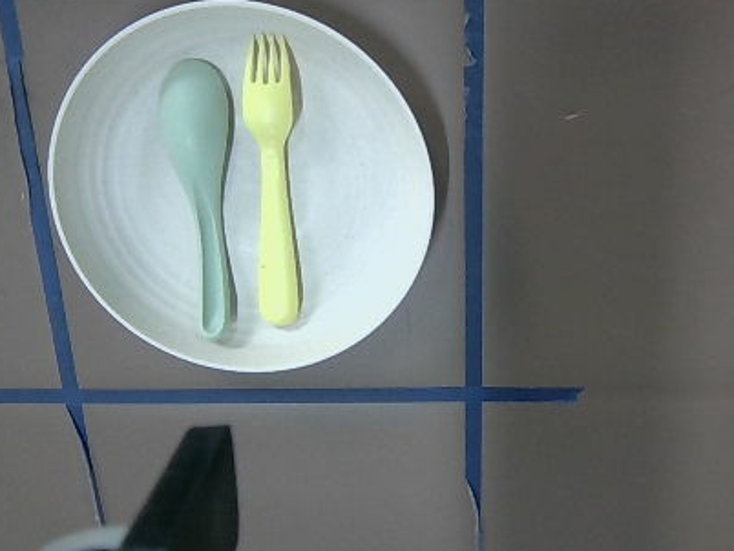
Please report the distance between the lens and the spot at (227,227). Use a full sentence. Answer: The spot at (227,227) is at a depth of 48 centimeters.
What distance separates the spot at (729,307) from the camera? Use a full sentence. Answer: In camera coordinates, the spot at (729,307) has a depth of 46 centimeters.
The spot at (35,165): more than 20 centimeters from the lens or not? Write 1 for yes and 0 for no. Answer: 1
